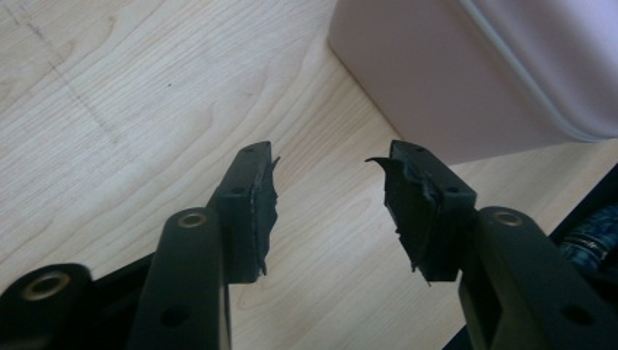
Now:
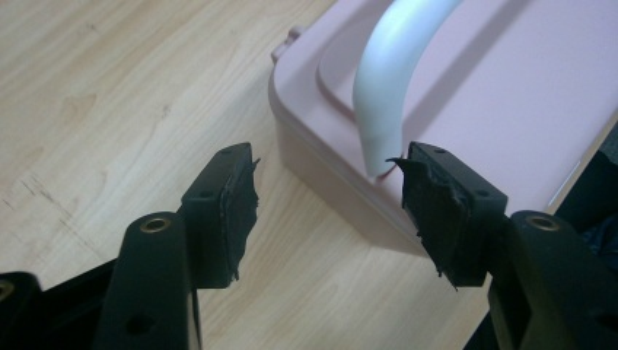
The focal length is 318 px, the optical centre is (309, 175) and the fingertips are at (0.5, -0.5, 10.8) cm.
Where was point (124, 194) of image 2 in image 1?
[134, 49]
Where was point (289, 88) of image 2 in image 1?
out of view
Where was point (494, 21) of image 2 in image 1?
out of view
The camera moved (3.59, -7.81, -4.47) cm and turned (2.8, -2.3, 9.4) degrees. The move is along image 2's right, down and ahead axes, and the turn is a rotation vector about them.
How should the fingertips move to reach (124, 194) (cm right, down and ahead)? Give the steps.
In image 1: (134, 49)
Lens distortion: small
With the camera's turn undone = (134, 49) rotated by (-2.8, 2.3, -9.4) degrees = (137, 97)
Disparity in y = 97 - 194 = -97 px
Pixels from centre = 97 - 175 = -78 px
Depth = (focal length × move down - pixels from centre × move ahead) / disparity = (318 × (-7.81) - (-78) × (-4.47)) / (-97) = (-2483.58 - 348.66) / (-97) = -2832.24 / (-97) = 29.2 cm
Right of the camera = (x - centre x) × depth / focal length = (124 - 309) × 29.2 / 318 = -17.0 cm
Down from the camera = (y - centre y) × depth / focal length = (194 - 175) × 29.2 / 318 = 1.7 cm
Offset = (right, down, depth) - fingertips = (-17.0, 1.7, 29.2) - (0.5, -0.5, 10.8) = (-17.5, 2.2, 18.4) cm
Between the fingers? no
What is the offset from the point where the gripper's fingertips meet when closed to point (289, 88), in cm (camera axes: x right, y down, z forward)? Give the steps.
In image 1: out of view, so can't triangulate
Estimated depth ≈ 18.3 cm
Right of the camera = (x - centre x) × depth / focal length = (289 - 309) × 18.3 / 318 = -1.2 cm
Down from the camera = (y - centre y) × depth / focal length = (88 - 175) × 18.3 / 318 = -5.0 cm
Offset = (right, down, depth) - fingertips = (-1.2, -5.0, 18.3) - (0.5, -0.5, 10.8) = (-1.7, -4.5, 7.5) cm
Between the fingers? no
